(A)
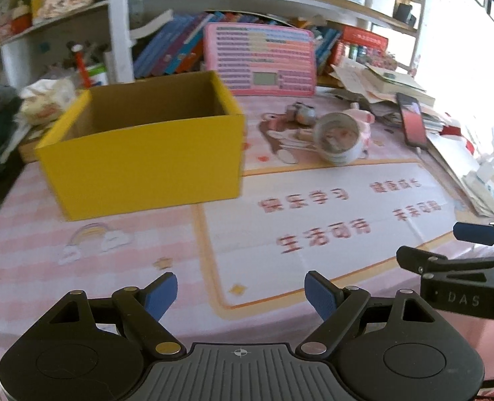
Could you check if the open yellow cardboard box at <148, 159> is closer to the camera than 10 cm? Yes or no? no
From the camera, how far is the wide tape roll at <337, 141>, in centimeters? 41.3
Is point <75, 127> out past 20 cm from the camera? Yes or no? yes
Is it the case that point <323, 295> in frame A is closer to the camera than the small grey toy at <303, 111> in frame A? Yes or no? yes
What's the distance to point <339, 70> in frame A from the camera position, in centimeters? 65.9
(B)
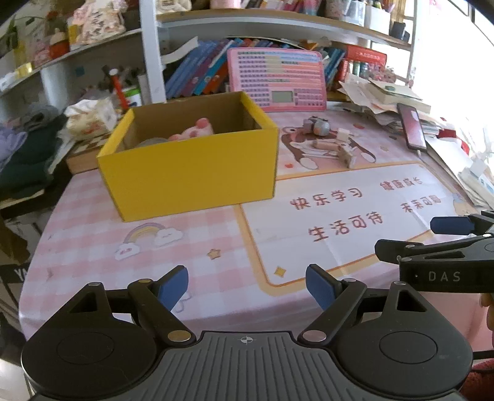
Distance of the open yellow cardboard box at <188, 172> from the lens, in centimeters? 29.1
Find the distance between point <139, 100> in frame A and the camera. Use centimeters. 38.8
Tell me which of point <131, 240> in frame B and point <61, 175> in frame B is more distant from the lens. point <61, 175> in frame B
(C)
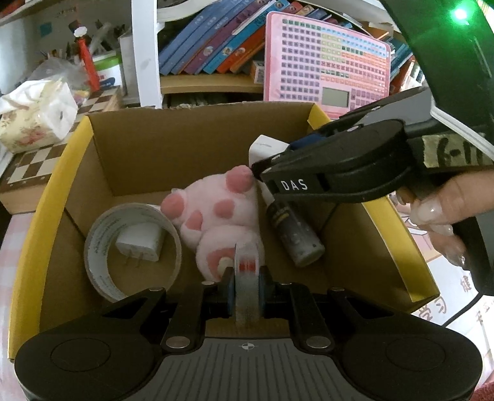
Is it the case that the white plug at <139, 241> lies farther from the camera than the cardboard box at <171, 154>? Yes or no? no
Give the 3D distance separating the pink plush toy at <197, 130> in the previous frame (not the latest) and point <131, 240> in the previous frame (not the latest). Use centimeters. 21.1
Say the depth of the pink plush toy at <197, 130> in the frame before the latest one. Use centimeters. 37.4
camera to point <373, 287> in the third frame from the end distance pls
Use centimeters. 24.1
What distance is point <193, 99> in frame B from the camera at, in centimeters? 41.1
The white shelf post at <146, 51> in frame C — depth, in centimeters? 32.6
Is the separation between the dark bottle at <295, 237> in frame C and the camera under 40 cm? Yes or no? yes
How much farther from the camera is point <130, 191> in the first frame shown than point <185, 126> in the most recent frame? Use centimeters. 5.2
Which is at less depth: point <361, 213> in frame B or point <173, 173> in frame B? point <173, 173> in frame B
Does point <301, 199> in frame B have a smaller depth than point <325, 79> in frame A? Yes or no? yes
